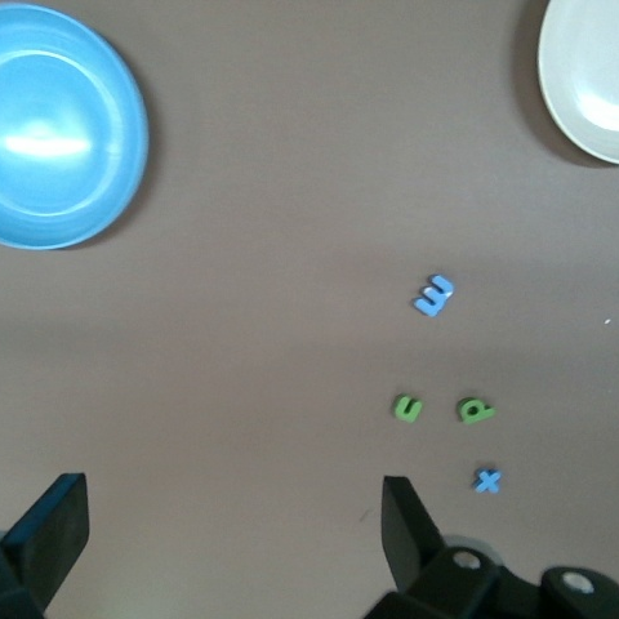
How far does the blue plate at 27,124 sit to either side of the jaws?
Left: 201 mm
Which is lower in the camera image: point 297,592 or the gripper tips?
Point 297,592
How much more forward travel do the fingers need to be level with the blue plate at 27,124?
294 mm
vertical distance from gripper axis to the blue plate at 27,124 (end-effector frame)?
Up: 206 mm
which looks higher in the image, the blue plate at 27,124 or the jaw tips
The blue plate at 27,124
